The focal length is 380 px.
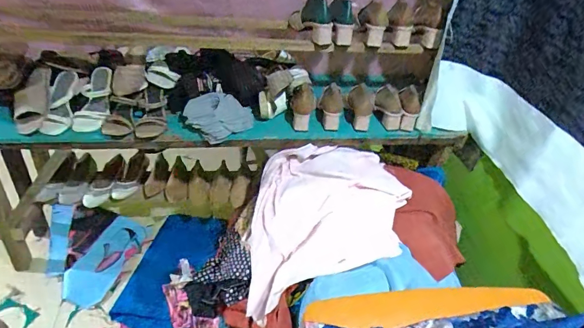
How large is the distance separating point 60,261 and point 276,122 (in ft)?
3.144

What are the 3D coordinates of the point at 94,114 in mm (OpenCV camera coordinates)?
(-582, -146, 1112)

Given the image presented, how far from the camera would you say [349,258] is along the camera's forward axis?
86.0 cm

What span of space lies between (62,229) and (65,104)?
2.244 feet

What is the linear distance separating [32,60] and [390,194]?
1207 mm

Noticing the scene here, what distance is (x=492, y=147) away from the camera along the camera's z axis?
3.818 feet

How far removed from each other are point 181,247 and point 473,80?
1207 millimetres

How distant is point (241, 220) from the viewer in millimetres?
1261

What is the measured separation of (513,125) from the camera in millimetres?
1101

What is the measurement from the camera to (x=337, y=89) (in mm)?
1277

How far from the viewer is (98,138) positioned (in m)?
1.087

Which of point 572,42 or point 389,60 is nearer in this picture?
point 572,42

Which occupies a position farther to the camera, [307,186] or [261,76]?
[261,76]

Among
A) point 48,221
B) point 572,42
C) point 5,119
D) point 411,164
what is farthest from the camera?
point 48,221

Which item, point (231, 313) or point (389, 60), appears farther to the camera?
point (389, 60)

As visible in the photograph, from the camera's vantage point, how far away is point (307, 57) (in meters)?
1.296

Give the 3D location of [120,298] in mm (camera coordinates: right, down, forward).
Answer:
(-602, 473, 1324)

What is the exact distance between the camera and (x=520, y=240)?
3.881 ft

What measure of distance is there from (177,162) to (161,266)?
42.2 centimetres

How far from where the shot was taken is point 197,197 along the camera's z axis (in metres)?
1.517

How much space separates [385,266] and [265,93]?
0.649 meters

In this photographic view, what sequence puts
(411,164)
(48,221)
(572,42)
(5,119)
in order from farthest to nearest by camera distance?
(48,221)
(411,164)
(5,119)
(572,42)

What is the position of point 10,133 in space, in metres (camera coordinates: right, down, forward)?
(-0.770, -0.084, 1.032)
